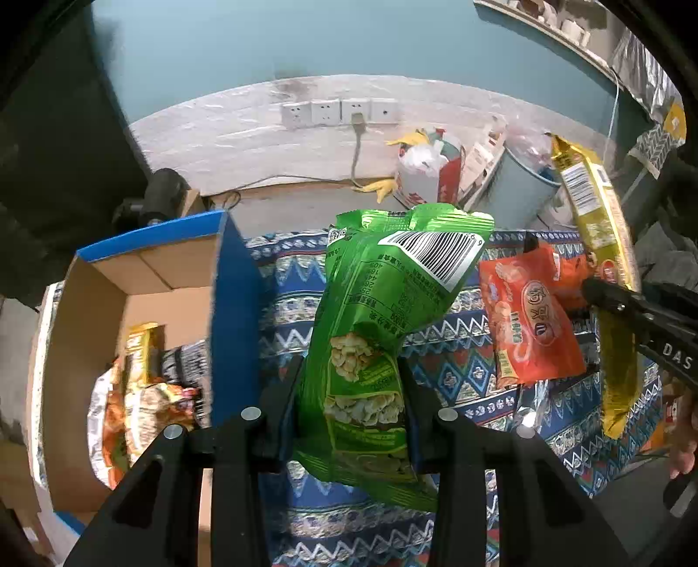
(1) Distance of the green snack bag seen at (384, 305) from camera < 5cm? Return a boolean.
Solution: False
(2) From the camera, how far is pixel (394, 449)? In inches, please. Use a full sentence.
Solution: The camera sees pixel (394, 449) at a depth of 2.9in.
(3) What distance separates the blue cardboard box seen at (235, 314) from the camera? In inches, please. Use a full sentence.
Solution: The blue cardboard box seen at (235, 314) is at a depth of 7.5in.
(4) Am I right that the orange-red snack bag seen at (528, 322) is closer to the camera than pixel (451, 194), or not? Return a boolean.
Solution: True
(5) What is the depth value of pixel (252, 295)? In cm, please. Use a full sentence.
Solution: Relative to the camera, pixel (252, 295) sits at a depth of 24.3cm.
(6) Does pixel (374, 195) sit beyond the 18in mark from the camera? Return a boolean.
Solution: True
